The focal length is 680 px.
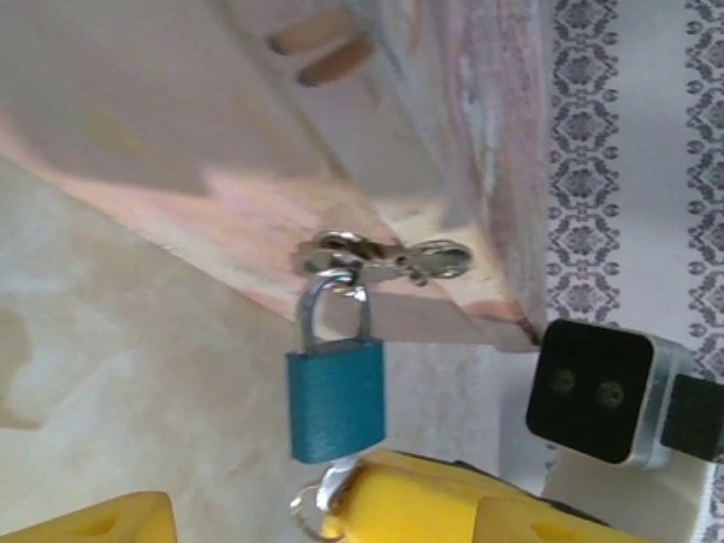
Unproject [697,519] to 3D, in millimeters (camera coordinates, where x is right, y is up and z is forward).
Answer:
(98, -73, 203)

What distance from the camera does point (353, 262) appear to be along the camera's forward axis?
151 millimetres

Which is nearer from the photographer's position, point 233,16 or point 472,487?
point 233,16

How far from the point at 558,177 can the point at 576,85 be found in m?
0.10

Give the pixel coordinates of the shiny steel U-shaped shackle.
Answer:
(334, 303)

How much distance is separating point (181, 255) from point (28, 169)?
0.05m

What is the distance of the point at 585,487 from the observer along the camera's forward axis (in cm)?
22.1

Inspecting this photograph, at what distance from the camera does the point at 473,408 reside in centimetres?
54.8

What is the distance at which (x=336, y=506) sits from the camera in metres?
0.16

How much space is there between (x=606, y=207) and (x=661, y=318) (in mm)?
124

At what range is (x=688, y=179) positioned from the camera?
0.68 meters

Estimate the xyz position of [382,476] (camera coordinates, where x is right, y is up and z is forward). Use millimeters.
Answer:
(5, -48, 159)

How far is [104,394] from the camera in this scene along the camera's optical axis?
0.16 metres

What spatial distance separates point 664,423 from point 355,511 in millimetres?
108

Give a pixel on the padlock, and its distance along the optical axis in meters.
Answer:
(336,401), 0.148 meters

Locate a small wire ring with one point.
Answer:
(317, 514)

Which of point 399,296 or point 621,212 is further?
point 621,212

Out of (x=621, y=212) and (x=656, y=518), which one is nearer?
(x=656, y=518)

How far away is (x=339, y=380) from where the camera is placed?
149 millimetres

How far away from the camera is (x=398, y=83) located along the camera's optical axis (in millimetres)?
93
